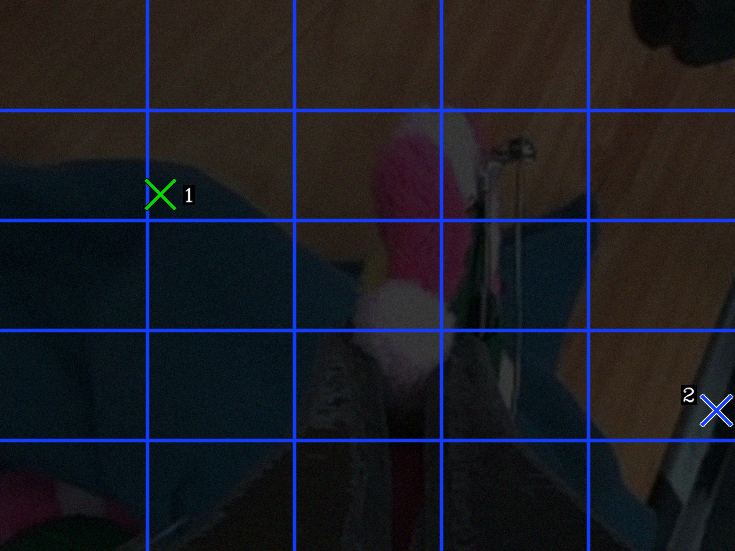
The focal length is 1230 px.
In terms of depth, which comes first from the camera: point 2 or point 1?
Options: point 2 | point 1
point 1
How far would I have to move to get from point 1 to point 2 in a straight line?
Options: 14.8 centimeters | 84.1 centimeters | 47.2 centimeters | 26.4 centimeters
26.4 centimeters
